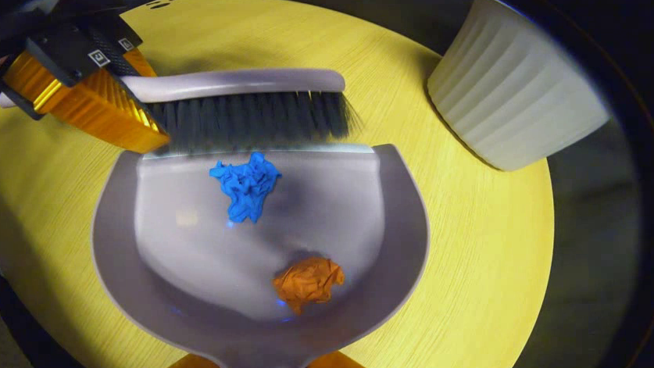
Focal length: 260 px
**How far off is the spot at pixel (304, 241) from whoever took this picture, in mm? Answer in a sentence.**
The z-distance from the camera to the spot at pixel (304, 241) is 167 millimetres.

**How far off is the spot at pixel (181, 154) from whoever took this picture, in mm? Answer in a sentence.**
The z-distance from the camera to the spot at pixel (181, 154) is 166 millimetres.

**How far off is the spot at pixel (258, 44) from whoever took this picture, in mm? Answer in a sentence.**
The z-distance from the camera to the spot at pixel (258, 44) is 293 millimetres.

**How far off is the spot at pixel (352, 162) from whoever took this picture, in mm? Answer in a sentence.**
The z-distance from the camera to the spot at pixel (352, 162) is 200 millimetres.

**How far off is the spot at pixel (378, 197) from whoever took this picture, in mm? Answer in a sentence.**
The z-distance from the camera to the spot at pixel (378, 197) is 196 millimetres.

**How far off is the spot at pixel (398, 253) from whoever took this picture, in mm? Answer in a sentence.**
The z-distance from the camera to the spot at pixel (398, 253) is 161 millimetres.

